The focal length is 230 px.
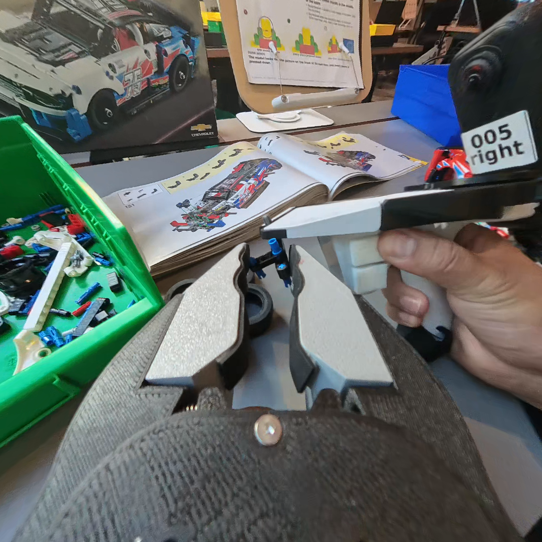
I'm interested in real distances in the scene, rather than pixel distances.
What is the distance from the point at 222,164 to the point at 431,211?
0.322 meters

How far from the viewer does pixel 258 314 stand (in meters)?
0.179

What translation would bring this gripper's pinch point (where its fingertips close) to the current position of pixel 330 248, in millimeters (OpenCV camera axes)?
(43, -1, 11)

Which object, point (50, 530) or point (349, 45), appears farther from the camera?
point (349, 45)

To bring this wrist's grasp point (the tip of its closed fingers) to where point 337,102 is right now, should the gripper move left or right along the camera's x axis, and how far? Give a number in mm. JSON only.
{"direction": "right", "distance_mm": 147}

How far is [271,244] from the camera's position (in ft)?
0.443

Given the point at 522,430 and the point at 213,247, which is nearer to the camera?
the point at 522,430

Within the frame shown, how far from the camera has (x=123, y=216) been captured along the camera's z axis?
292 millimetres

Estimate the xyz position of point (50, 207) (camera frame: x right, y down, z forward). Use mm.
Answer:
(-283, -81, 291)

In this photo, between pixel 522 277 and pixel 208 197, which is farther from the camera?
pixel 208 197

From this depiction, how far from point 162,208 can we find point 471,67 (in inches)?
12.23

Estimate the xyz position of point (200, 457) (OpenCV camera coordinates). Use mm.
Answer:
(-14, 37, 46)

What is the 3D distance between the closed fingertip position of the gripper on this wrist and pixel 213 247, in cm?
11.3

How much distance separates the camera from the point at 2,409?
11.1cm

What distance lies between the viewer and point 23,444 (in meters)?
0.141

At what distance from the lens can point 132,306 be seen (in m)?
0.148

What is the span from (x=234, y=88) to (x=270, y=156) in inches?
76.47

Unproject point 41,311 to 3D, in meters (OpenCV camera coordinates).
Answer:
(-0.192, 0.034, 0.190)

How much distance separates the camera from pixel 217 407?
0.186 ft

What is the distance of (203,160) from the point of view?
41.6cm

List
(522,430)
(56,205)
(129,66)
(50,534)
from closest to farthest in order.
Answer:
(50,534) < (522,430) < (56,205) < (129,66)

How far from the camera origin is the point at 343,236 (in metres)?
0.132

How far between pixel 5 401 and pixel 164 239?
166mm

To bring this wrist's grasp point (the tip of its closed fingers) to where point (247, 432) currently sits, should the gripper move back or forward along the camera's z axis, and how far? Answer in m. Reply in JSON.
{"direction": "back", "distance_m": 0.103}

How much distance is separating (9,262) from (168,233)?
0.457 feet

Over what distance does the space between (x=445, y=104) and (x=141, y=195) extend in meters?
0.611

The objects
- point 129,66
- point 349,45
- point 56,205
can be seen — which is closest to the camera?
point 56,205
